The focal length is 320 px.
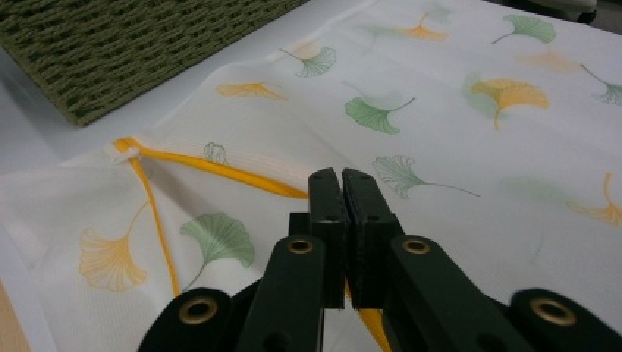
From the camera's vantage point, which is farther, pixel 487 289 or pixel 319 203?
pixel 487 289

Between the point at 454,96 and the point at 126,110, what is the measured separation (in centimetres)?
28.4

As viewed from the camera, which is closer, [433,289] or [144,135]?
[433,289]

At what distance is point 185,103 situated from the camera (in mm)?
285

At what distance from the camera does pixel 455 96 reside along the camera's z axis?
0.849ft

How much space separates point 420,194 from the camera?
0.666 feet

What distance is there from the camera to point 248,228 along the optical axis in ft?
0.647

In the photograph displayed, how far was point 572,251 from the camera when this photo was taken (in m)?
0.172

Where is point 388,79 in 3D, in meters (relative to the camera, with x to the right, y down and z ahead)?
(0.068, -0.084, 0.280)

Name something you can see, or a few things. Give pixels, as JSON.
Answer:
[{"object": "mesh bag", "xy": [455, 140]}]

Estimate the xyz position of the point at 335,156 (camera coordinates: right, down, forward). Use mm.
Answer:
(18, -14, 229)

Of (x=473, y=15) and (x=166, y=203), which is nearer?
(x=166, y=203)

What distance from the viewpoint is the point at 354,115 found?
0.254 m

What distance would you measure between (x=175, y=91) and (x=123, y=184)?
0.361 feet

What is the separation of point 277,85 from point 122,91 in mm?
139

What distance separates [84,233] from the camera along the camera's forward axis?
205 millimetres

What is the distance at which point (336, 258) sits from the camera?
0.080m

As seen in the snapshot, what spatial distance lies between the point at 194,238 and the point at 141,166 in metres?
0.082
